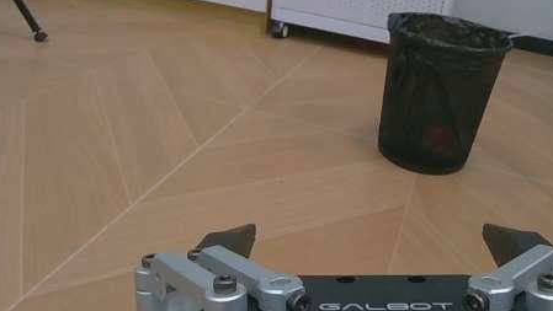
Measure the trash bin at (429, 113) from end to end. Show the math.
Real size ≈ 32.2 cm
Edges: (416, 169), (453, 18)
Size in the image = √((453 − 416)² + (169 − 18)²) = 155 px
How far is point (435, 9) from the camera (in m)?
1.427
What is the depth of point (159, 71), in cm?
121.8
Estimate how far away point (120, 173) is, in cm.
80.3
